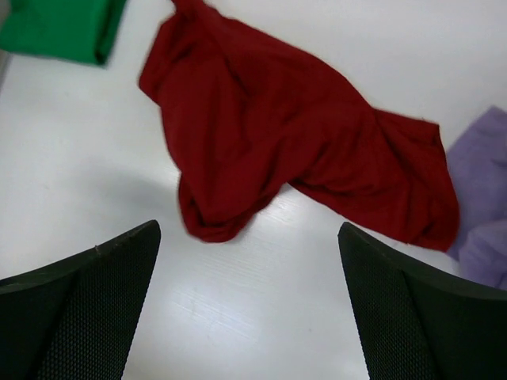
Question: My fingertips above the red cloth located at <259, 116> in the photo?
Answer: No.

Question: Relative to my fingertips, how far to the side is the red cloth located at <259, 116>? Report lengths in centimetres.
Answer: 0.2 cm to the right to line up with the red cloth located at <259, 116>.

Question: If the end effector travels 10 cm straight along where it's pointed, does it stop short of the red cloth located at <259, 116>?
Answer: Yes.

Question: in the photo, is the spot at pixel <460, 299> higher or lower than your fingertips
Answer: The spot at pixel <460, 299> is lower in the photo.

